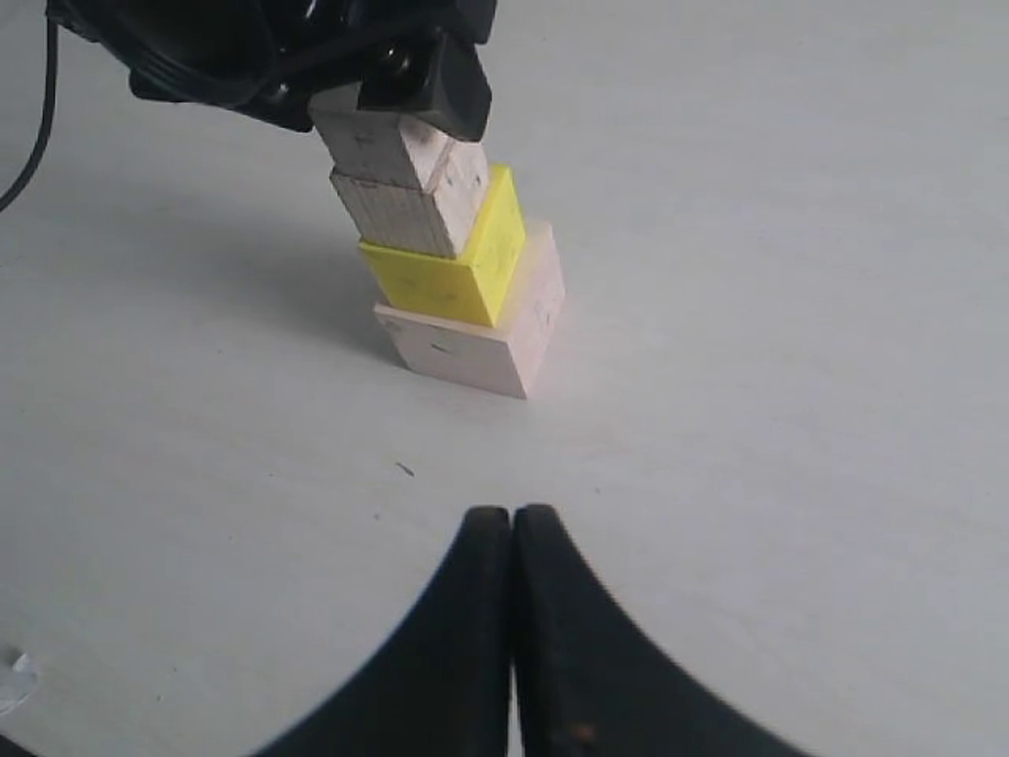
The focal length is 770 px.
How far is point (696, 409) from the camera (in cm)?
45.1
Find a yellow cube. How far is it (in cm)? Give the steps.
Pixel: (464, 290)
Opposite edges: (392, 304), (524, 228)
Size in pixels = √((524 − 392)² + (304 − 228)²) = 152 px
Physical size ≈ 8.1 cm
Distance from the camera = focal length × physical size ÷ size in pixels = 770 × 8.1 ÷ 152 = 41.0 cm
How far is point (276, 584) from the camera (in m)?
0.451
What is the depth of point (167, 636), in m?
0.450
